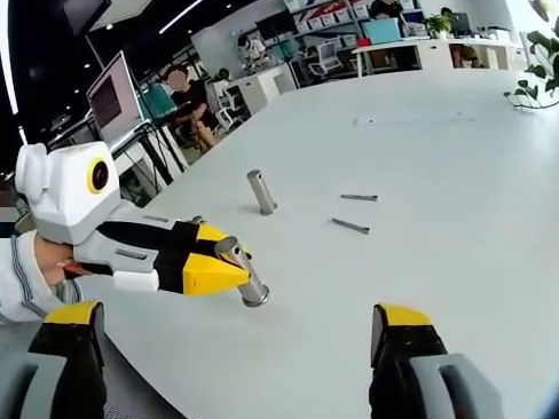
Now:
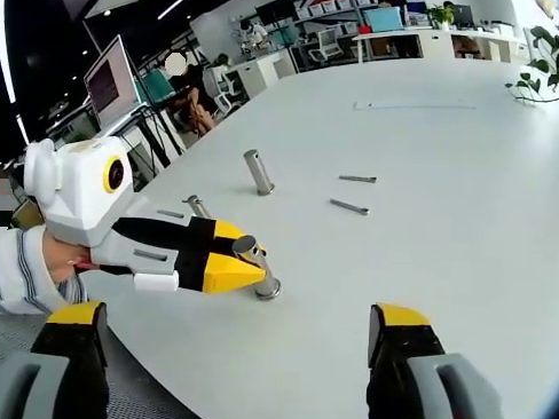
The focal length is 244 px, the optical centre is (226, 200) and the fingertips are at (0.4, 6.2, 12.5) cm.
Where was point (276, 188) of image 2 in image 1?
[279, 207]
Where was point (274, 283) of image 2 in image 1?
[262, 289]
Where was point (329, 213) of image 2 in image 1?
[330, 232]
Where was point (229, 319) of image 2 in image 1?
[221, 328]
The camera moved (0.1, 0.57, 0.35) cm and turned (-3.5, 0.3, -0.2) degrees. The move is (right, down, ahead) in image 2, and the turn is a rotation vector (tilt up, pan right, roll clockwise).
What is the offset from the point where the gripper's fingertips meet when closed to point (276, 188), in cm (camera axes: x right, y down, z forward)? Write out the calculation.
Match in image 1: (279, 207)
Lens distortion: small
With the camera's turn undone = (279, 207) rotated by (3.5, -0.3, 0.2) degrees = (278, 192)
Shift in y = 192 - 188 = 4 px, too small to triangulate
Estimated depth ≈ 34.3 cm
Right of the camera = (x - centre x) · depth / focal length = (276 - 226) · 34.3 / 244 = 7.0 cm
Down from the camera = (y - centre y) · depth / focal length = (188 - 200) · 34.3 / 244 = -1.7 cm
Offset = (right, down, depth) - fingertips = (7.0, -1.7, 34.3) - (0.4, 6.2, 12.5) = (6.6, -7.9, 21.8) cm
Would the fingertips close on that exact spot? no
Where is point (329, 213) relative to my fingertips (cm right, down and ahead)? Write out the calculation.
Match in image 1: (330, 232)
Lens distortion: small
With the camera's turn undone = (330, 232) rotated by (3.5, -0.3, 0.2) degrees = (328, 217)
Shift in y = 217 - 213 = 4 px, too small to triangulate
Estimated depth ≈ 25.7 cm
Right of the camera ≈ 11.5 cm
Down from the camera ≈ 1.6 cm
Offset = (right, down, depth) - fingertips = (11.5, 1.6, 25.7) - (0.4, 6.2, 12.5) = (11.1, -4.6, 13.2) cm
Would the fingertips close on that exact spot? no
